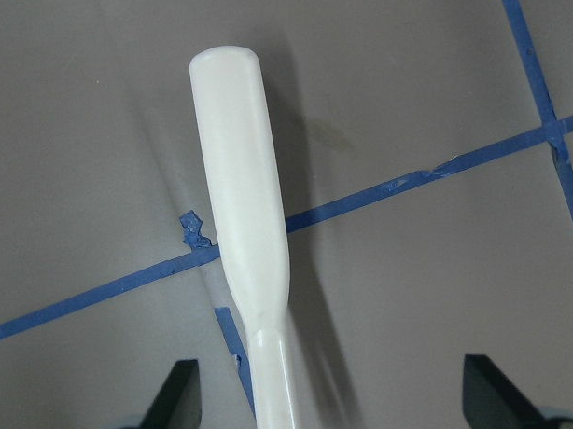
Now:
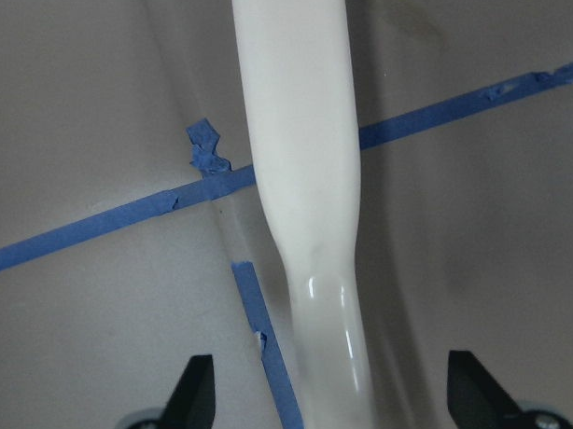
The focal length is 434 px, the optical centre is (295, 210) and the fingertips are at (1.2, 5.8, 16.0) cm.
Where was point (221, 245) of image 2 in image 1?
[207, 297]
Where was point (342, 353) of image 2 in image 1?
[280, 382]
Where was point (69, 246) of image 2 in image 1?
[102, 300]
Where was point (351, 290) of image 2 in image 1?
[285, 340]
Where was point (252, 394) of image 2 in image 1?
[232, 397]
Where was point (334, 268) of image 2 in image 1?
[273, 326]
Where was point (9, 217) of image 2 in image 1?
[59, 282]
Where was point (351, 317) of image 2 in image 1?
[285, 359]
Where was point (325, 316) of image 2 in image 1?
[268, 358]
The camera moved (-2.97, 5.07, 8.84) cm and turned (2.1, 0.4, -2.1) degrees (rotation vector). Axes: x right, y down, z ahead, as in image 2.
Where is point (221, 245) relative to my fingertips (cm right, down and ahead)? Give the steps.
In image 1: (207, 297)
Lens distortion: small
With the camera's turn undone = (207, 297) rotated by (-2.1, -0.4, 2.1) degrees = (200, 310)
Disparity in y = 310 - 245 = 65 px
Pixels from centre = 310 - 210 = 100 px
Depth = (focal length · move down - pixels from centre · move ahead) / disparity = (434 · 5.07 - 100 · 8.84) / 65 = (2200.38 - 884) / 65 = 1316.38 / 65 = 20.3 cm
Right of the camera = (x - centre x) · depth / focal length = (221 - 295) · 20.3 / 434 = -3.5 cm
Down from the camera = (y - centre y) · depth / focal length = (245 - 210) · 20.3 / 434 = 1.6 cm
From the fingertips = (right, down, depth) - fingertips = (-3.5, 1.6, 20.3) - (1.2, 5.8, 16.0) = (-4.7, -4.2, 4.3) cm
Would the fingertips close on that exact spot? no
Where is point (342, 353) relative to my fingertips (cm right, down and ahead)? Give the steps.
In image 1: (280, 382)
Lens distortion: small
With the camera's turn undone = (280, 382) rotated by (-2.1, -0.4, 2.1) degrees = (270, 400)
Disparity in x = 270 - 342 = -72 px
Pixels from centre = 270 - 295 = -25 px
Depth = (focal length · move right - pixels from centre · move ahead) / disparity = (434 · (-2.97) - (-25) · 8.84) / (-72) = (-1288.98 - (-221)) / (-72) = -1067.98 / (-72) = 14.8 cm
Right of the camera = (x - centre x) · depth / focal length = (342 - 295) · 14.8 / 434 = 1.6 cm
Down from the camera = (y - centre y) · depth / focal length = (353 - 210) · 14.8 / 434 = 4.9 cm
From the fingertips = (right, down, depth) - fingertips = (1.6, 4.9, 14.8) - (1.2, 5.8, 16.0) = (0.4, -0.9, -1.2) cm
Would the fingertips close on that exact spot? yes
